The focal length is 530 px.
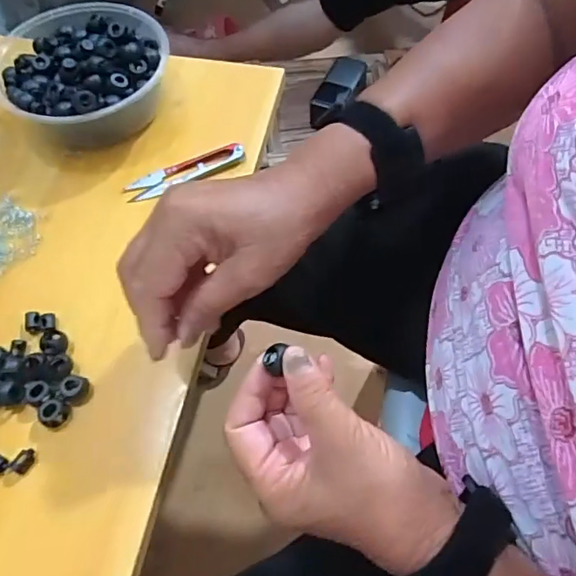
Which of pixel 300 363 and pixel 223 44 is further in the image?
pixel 223 44

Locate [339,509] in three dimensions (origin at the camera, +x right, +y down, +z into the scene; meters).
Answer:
(0.025, 0.103, 0.260)

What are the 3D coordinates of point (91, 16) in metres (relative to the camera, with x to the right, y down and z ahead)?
(-0.177, -0.247, 0.480)

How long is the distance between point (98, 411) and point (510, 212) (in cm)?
28.9

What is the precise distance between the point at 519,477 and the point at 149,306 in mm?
213

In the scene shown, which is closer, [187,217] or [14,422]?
[187,217]

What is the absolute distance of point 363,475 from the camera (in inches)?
10.18

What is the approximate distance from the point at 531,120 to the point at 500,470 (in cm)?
18.3

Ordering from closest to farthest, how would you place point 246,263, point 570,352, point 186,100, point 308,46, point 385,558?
point 570,352, point 385,558, point 246,263, point 186,100, point 308,46

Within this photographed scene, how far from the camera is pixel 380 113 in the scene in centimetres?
31.5

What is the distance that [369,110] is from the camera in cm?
31.7

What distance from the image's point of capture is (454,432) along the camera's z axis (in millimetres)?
322

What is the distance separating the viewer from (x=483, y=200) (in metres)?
0.369

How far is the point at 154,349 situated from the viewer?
1.009ft

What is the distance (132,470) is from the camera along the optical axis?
0.357 m

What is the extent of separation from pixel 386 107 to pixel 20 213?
0.303 metres

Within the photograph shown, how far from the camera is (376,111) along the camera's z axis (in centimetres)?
31.5

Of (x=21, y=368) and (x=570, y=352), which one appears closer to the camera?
(x=570, y=352)

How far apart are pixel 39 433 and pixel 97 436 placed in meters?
0.037

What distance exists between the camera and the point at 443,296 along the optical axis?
362 mm

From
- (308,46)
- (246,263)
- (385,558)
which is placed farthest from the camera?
(308,46)

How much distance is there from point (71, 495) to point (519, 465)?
0.871 ft

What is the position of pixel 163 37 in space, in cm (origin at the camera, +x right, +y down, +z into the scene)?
(-11.1, -22.3, 46.7)
